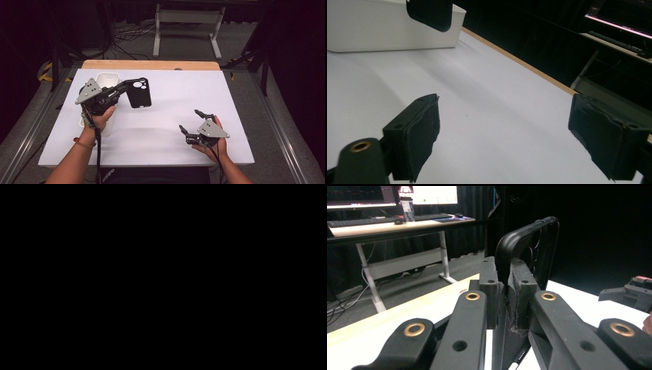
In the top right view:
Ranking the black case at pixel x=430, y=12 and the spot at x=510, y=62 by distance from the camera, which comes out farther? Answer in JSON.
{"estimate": "spot at x=510, y=62"}
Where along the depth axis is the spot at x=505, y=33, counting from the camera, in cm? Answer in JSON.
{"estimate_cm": 157.6}
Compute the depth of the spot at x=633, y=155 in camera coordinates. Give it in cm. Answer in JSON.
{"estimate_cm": 6.1}
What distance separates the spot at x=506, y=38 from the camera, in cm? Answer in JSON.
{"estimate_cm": 159.6}
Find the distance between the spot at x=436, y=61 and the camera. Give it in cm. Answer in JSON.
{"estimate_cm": 35.4}
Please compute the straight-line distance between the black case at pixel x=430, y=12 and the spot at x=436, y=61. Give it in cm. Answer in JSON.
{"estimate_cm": 15.3}
